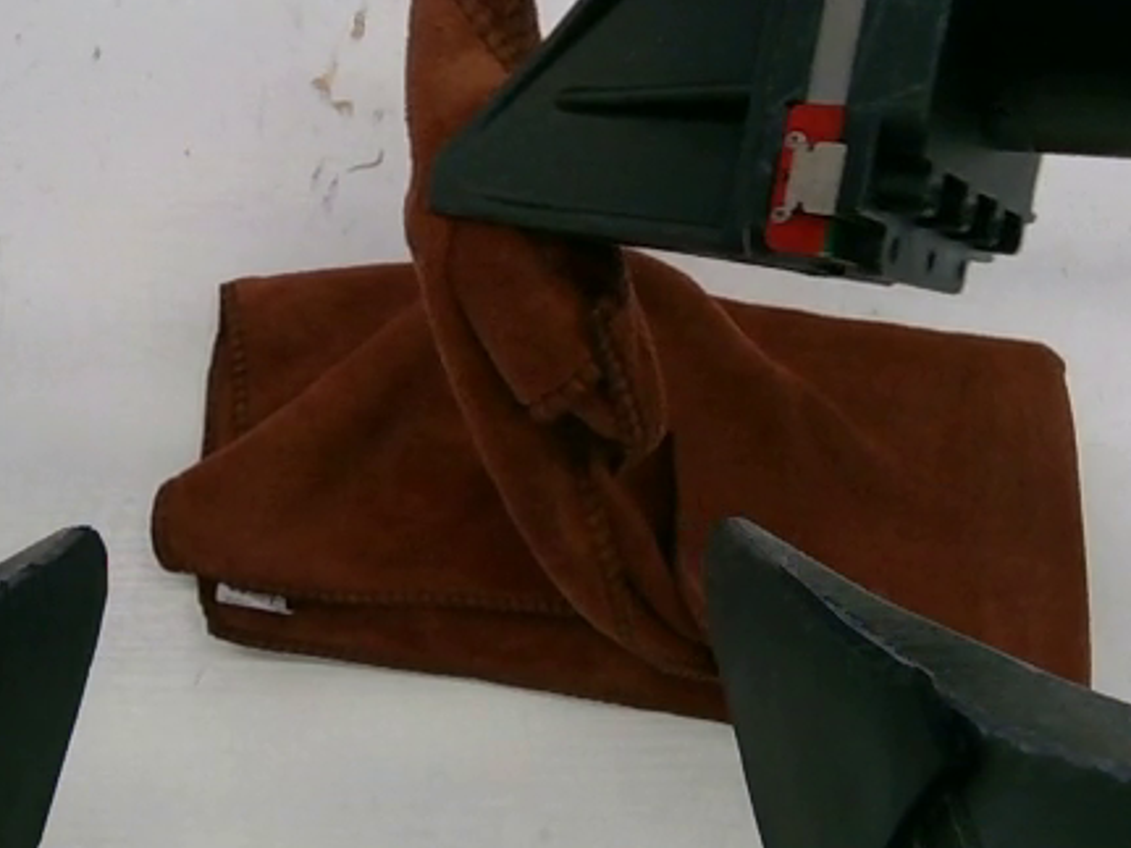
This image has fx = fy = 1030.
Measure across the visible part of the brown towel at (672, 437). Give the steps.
Actual span ≈ 28.9 cm
Edge pixels: (371, 269), (1088, 670)
Span in pixels = √((1088 - 371)² + (670 - 269)²) = 822 px
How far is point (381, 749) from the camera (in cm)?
32.9
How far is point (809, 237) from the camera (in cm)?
13.5
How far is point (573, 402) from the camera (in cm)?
21.0
